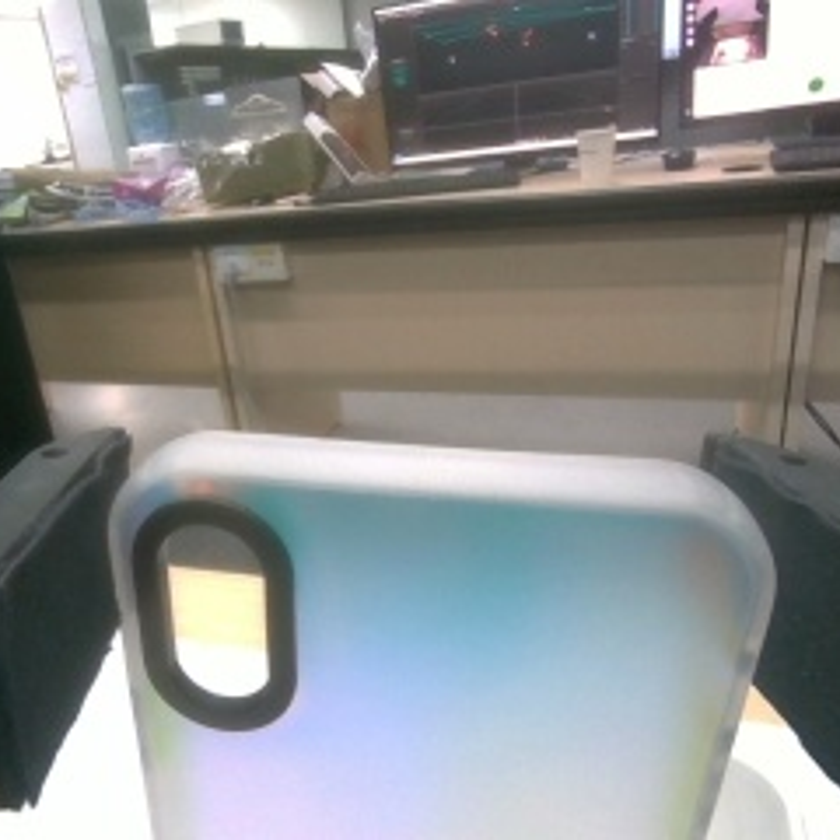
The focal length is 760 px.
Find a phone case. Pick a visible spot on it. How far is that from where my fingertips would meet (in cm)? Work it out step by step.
Where the fingertips would meet: pixel (400, 465), depth ≈ 11.2 cm
Phone case: pixel (516, 603), depth ≈ 8.0 cm
Forward = object depth - fingertip depth = 8.0 - 11.2 = -3.2 cm
Right of the fingertips ≈ 1.0 cm
Down from the fingertips ≈ 1.3 cm
Total distance = √(forward² + right² + down²) = √((-3.2)² + 1.0² + 1.3²) = 3.6 cm
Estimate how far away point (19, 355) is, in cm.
141.0
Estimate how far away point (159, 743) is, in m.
0.093
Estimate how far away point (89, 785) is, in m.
0.362
